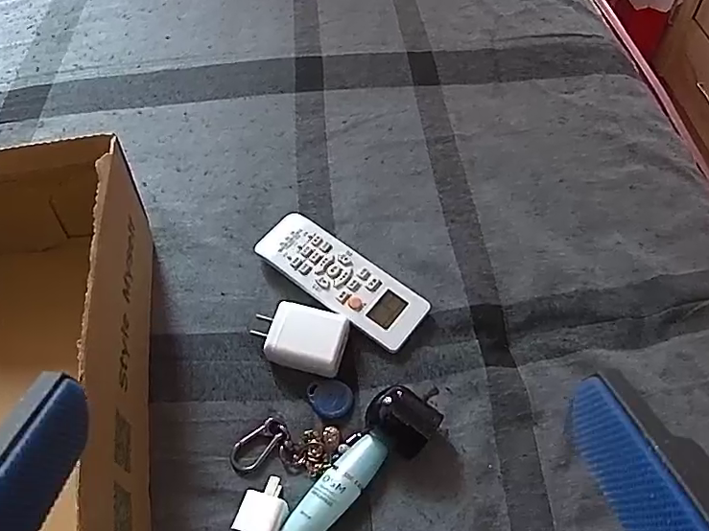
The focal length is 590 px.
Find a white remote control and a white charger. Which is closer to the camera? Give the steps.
White remote control: at (317, 261), depth ≈ 43.6 cm
White charger: at (306, 338), depth ≈ 39.2 cm
Depths: 39.2 < 43.6
Closer to the camera: white charger
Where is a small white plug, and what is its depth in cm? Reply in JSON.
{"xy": [263, 507], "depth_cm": 32.4}
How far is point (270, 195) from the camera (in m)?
0.49
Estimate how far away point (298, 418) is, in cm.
38.1
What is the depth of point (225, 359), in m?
0.40
